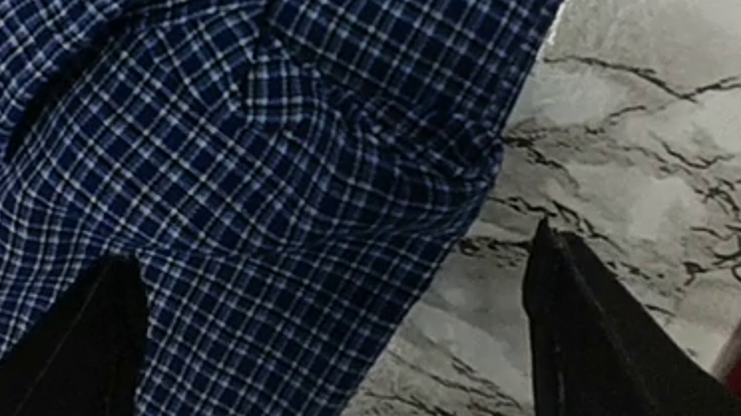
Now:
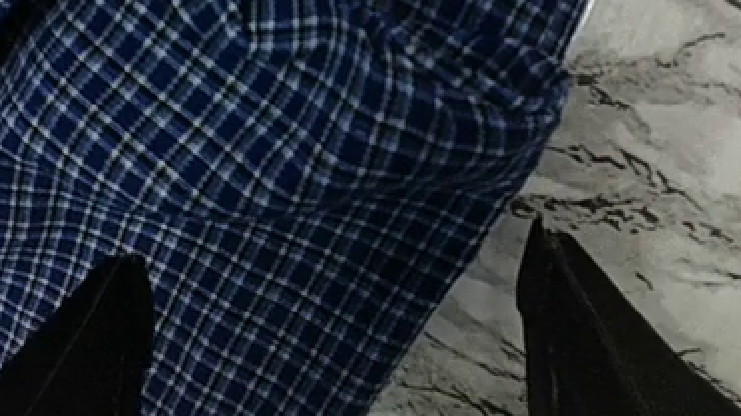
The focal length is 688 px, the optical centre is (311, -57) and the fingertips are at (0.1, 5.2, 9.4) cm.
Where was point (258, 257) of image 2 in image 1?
[249, 285]
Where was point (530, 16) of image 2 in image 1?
[475, 96]
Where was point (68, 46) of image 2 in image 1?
[95, 113]
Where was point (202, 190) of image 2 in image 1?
[207, 232]
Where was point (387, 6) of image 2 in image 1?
[358, 85]
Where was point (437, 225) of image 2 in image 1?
[397, 262]
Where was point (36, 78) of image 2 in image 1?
[67, 138]
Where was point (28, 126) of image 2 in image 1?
[61, 178]
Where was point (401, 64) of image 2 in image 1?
[368, 141]
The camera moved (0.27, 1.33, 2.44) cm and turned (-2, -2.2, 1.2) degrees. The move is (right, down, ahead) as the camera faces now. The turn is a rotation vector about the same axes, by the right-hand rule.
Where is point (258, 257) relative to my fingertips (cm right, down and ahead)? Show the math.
Same point in image 1: (249, 285)
Lens distortion: too large to triangulate
Depth ≈ 11.3 cm
Right of the camera ≈ -0.9 cm
Down from the camera ≈ 5.6 cm
From the fingertips = (right, down, depth) - fingertips = (-0.9, 5.6, 11.3) - (0.1, 5.2, 9.4) = (-1.0, 0.4, 1.9) cm
Between the fingers? no
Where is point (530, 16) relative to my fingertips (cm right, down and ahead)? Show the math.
Same point in image 1: (475, 96)
Lens distortion: too large to triangulate
Depth ≈ 10.6 cm
Right of the camera = (x - centre x) * depth / focal length = (530 - 311) * 10.6 / 688 = 3.4 cm
Down from the camera = (y - centre y) * depth / focal length = (16 - (-57)) * 10.6 / 688 = 1.1 cm
From the fingertips = (right, down, depth) - fingertips = (3.4, 1.1, 10.6) - (0.1, 5.2, 9.4) = (3.3, -4.1, 1.2) cm
Between the fingers? no
